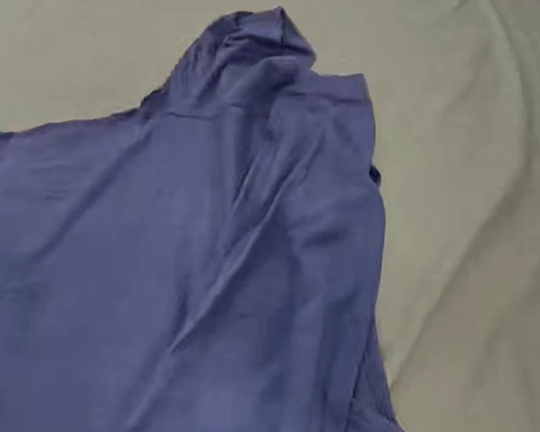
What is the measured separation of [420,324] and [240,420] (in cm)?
14.2

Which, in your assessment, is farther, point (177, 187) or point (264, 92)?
point (264, 92)

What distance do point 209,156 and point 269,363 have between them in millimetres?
191

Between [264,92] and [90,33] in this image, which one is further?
[90,33]

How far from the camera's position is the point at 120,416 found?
20.8 centimetres

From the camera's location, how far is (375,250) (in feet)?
0.946

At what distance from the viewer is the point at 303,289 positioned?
267 mm

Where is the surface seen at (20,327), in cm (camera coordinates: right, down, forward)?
(-19.1, 8.2, 24.3)

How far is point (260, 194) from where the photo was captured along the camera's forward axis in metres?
0.313

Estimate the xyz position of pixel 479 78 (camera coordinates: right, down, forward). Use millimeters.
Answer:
(278, -185, 448)

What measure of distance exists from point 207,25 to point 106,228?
0.367m

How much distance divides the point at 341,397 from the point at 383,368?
0.117 ft

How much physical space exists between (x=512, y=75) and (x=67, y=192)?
22.74 inches

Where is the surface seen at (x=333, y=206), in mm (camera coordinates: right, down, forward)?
(51, -8, 308)

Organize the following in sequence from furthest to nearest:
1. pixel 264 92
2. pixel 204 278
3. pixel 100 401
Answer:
pixel 264 92 → pixel 204 278 → pixel 100 401

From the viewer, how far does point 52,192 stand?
321 mm

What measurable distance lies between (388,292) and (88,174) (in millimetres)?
281

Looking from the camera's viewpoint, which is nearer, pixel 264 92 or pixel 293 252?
pixel 293 252

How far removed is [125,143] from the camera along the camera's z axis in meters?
0.360

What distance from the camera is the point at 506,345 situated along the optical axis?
0.804 ft

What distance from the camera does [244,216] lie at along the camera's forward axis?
0.300m

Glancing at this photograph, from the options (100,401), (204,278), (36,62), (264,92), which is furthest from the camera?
(36,62)

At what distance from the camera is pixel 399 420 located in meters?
0.217
